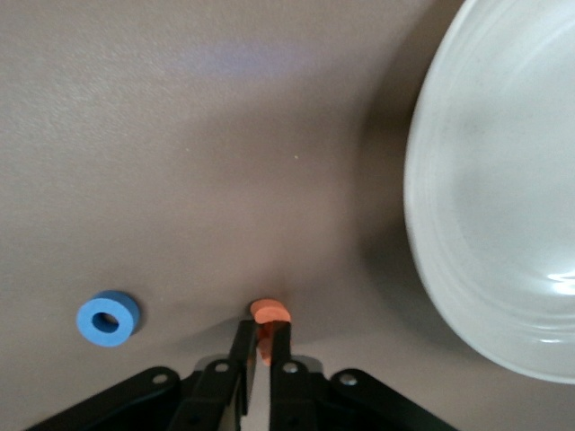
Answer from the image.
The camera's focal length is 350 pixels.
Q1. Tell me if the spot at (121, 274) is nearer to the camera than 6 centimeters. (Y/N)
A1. N.

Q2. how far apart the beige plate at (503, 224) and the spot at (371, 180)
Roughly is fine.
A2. Roughly 0.06 meters.

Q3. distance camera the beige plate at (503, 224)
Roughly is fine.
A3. Roughly 0.16 meters.

